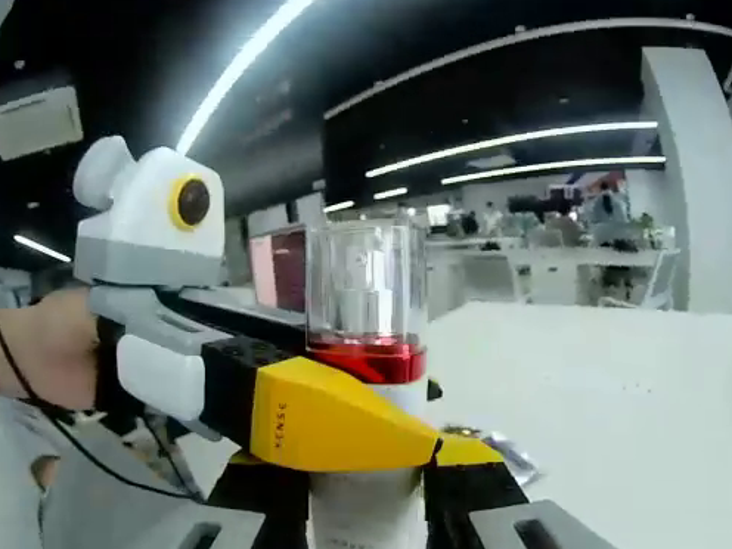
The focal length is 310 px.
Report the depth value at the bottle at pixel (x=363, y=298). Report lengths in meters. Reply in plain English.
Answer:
The bottle at pixel (x=363, y=298) sits 0.086 m from the camera.
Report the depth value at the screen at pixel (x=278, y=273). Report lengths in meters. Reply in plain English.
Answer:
The screen at pixel (x=278, y=273) sits 0.842 m from the camera.
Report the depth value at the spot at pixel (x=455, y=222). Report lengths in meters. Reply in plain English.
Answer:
The spot at pixel (x=455, y=222) sits 5.145 m from the camera.
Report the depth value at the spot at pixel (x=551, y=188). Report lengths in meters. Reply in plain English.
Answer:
The spot at pixel (x=551, y=188) sits 4.243 m from the camera.
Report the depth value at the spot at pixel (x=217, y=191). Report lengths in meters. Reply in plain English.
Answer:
The spot at pixel (x=217, y=191) sits 0.146 m from the camera.
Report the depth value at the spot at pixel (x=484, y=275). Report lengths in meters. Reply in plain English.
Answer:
The spot at pixel (x=484, y=275) sits 2.091 m from the camera.
